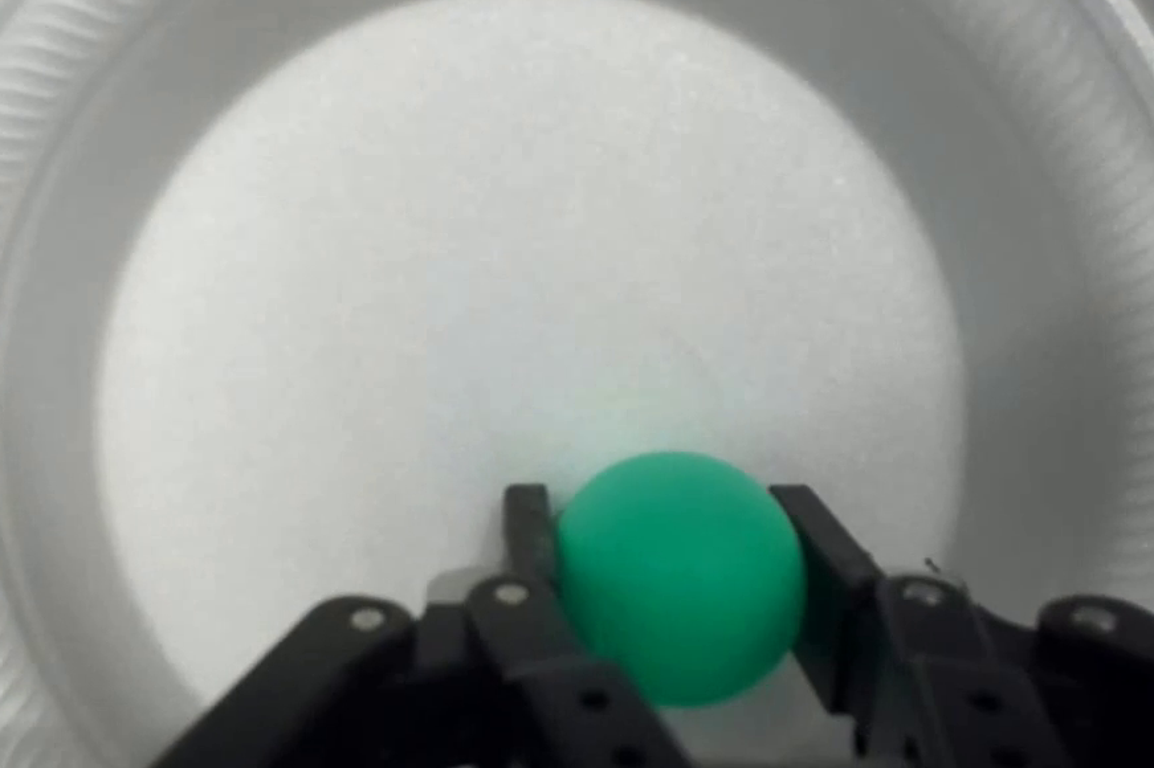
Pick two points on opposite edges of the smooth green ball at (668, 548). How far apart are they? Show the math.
Real span ≈ 3.8 cm
Endpoints: (621, 461), (745, 691)
Span in the image = √((745 - 621)² + (691 - 461)²) = 261 px
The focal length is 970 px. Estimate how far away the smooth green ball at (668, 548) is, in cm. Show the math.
Depth = focal length × real span / span in the image = 970 × 3.8 / 261 = 14.1 cm
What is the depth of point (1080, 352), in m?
0.16
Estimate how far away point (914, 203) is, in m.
0.17
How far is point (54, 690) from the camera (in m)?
0.17
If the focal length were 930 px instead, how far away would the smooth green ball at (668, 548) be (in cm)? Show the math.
Depth = focal length × real span / span in the image = 930 × 3.8 / 261 = 13.5 cm
